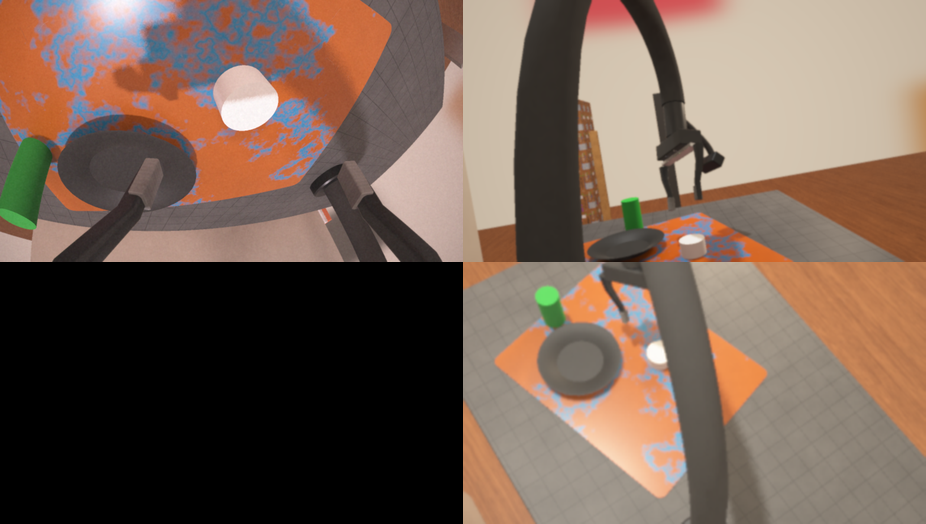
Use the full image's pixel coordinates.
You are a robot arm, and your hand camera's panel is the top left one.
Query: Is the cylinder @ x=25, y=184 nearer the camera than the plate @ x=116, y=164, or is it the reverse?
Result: the cylinder
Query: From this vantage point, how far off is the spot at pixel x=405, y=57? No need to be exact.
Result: 19 cm
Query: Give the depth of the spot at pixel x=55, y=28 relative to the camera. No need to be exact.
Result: 7 cm
